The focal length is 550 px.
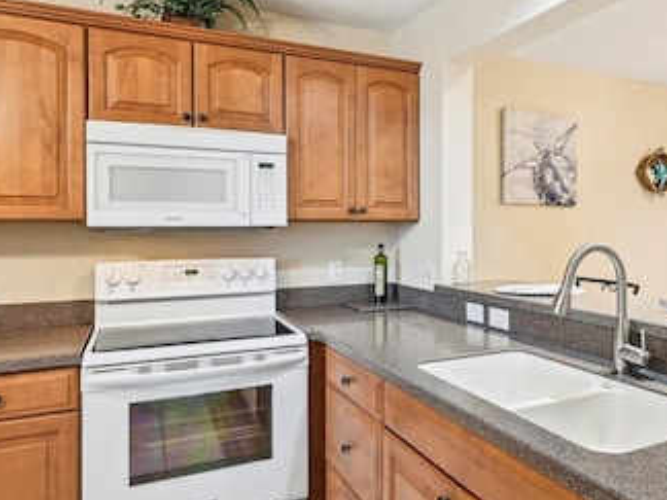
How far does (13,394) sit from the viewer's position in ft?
6.24

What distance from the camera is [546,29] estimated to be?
6.32 feet

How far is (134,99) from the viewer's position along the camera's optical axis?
2273mm

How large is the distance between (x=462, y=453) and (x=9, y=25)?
82.9 inches

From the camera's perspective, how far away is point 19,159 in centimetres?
218

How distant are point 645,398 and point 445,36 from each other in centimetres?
177

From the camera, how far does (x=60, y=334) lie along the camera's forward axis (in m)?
2.33

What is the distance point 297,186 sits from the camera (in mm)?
2519

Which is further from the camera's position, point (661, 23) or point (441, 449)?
point (661, 23)

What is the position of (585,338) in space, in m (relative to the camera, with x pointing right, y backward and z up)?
(0.84, -1.70, -0.29)

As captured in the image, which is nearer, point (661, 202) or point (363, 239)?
point (363, 239)

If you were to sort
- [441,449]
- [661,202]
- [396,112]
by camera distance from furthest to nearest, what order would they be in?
[661,202] > [396,112] > [441,449]

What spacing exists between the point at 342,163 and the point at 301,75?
0.43 metres

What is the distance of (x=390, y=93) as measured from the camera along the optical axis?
2.64 m

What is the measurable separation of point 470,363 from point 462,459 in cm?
52

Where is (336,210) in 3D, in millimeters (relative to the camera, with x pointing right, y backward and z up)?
(37, -2578, 185)

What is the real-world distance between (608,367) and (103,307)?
6.26 feet

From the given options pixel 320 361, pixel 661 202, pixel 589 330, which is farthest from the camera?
pixel 661 202

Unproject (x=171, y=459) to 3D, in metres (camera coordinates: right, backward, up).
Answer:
(-0.53, -2.02, -0.72)

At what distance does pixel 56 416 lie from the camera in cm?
194

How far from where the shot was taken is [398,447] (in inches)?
61.5

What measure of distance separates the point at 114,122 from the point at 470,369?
160 centimetres

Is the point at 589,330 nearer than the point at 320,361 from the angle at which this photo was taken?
Yes
